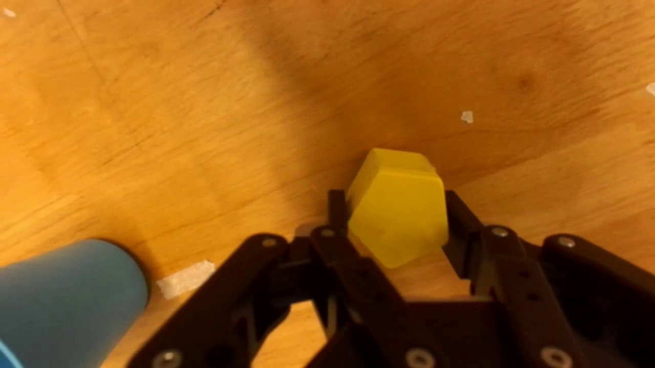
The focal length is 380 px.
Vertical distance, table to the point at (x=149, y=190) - 0.0 cm
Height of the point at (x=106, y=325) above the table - 4.1 cm
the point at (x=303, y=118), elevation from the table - 0.0 cm
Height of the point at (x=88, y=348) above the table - 5.5 cm
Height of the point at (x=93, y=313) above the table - 4.5 cm
